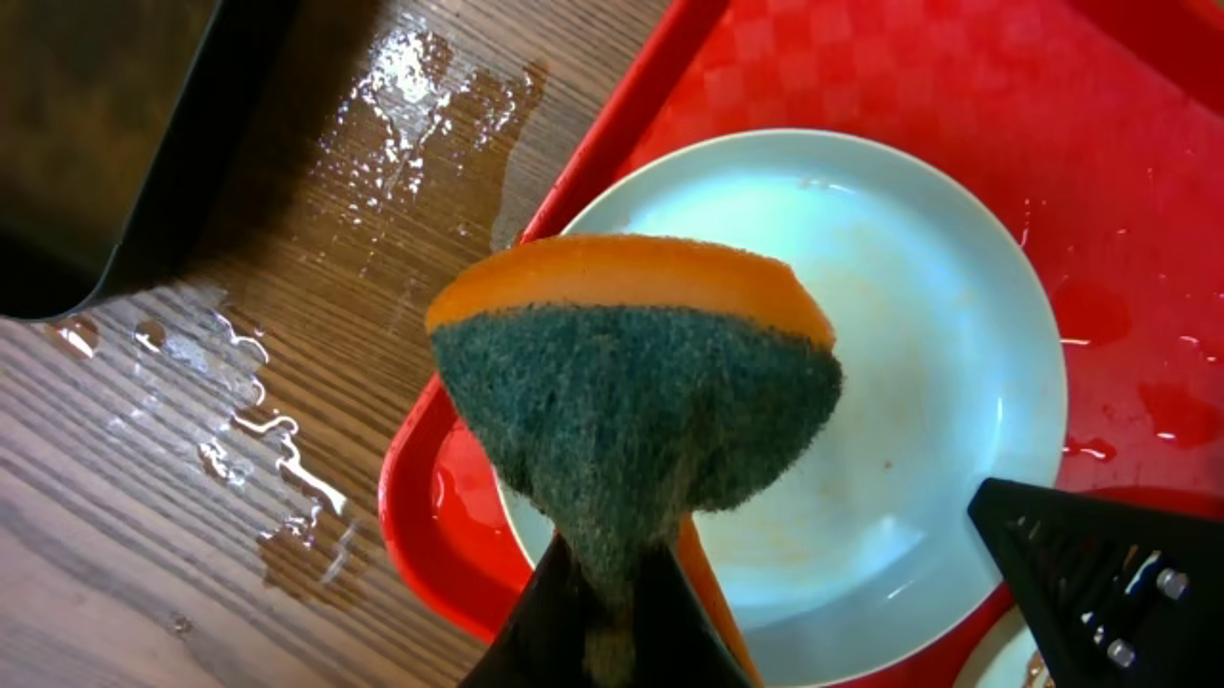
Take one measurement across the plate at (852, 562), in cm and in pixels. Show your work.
Real size ~ 17.9 cm
Edge pixels: (749, 135), (961, 618)
Size in pixels = sqrt((961 - 749)**2 + (618 - 135)**2) = 527 px
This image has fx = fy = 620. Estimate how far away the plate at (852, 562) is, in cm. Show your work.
Depth = focal length * real size / size in pixels = 620 * 17.9 / 527 = 21.1 cm
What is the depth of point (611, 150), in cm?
20.0
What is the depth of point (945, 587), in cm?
21.5
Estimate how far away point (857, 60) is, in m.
0.20
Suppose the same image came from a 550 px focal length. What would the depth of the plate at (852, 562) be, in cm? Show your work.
Depth = focal length * real size / size in pixels = 550 * 17.9 / 527 = 18.7 cm
